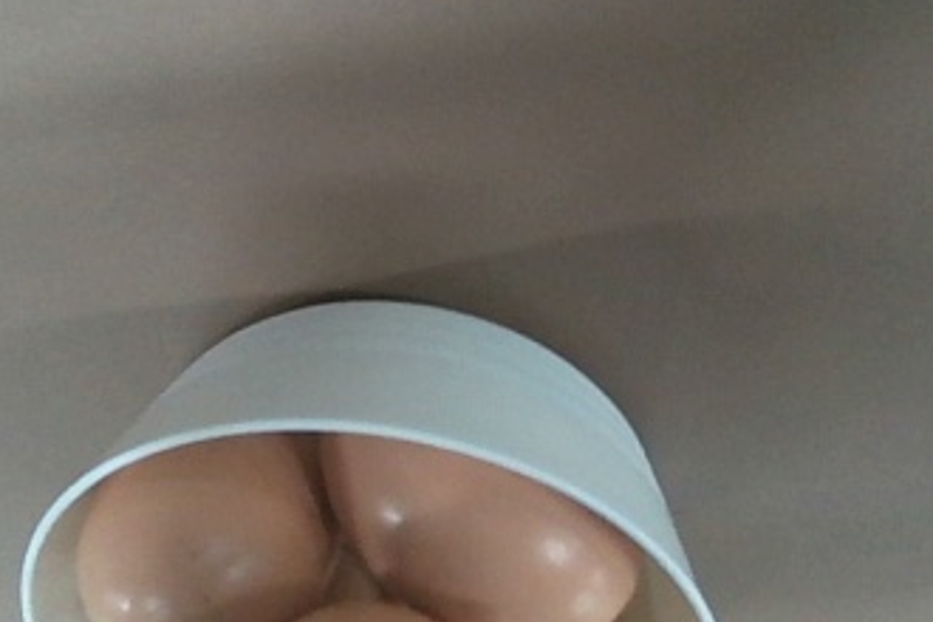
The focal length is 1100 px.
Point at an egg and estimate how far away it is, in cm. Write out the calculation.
Location: (465, 538)
Opposite edges: (323, 471), (614, 617)
Size in the image = sqrt((614 - 323)^2 + (617 - 471)^2) = 326 px
Actual size ≈ 5.2 cm
Depth = focal length * actual size / size in the image = 1100 * 5.2 / 326 = 17.5 cm
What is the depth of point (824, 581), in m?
0.228
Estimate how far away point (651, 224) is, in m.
0.181
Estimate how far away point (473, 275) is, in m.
0.190
